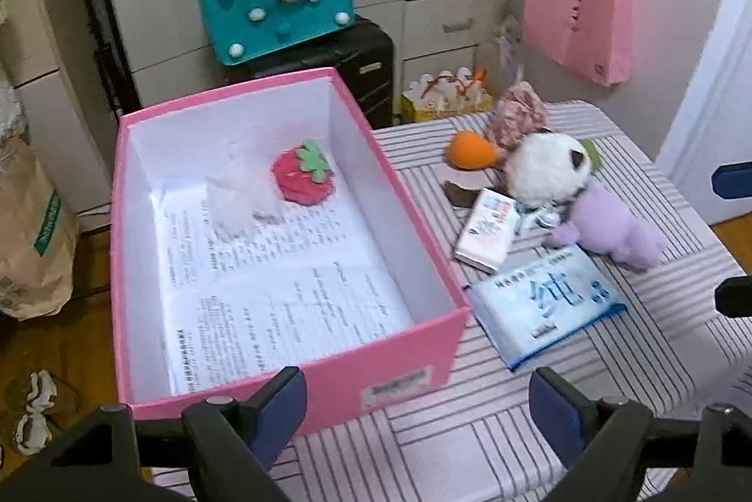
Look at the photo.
camera frame: the location of the paper bag at (20, 249) relative to the pink box at (170, 146), as left/right, up/down, forward/back distances? Give it in inches. Use signs: + is right and down and forward.
[-23.1, 3.3, 14.3]
Is the width of the pink plush strawberry at (301, 169) shorter than 3 inches?
Yes.
Consider the pink box at (170, 146). Is the pink plush strawberry at (301, 169) to its right or its left in the image?
right
To bring the pink plush strawberry at (301, 169) over to the paper bag at (20, 249), does the robot need to move it down or up in the image?
down
From where the camera sits, is the pink plush strawberry at (301, 169) farther or closer than the paper bag at (20, 249)?
closer
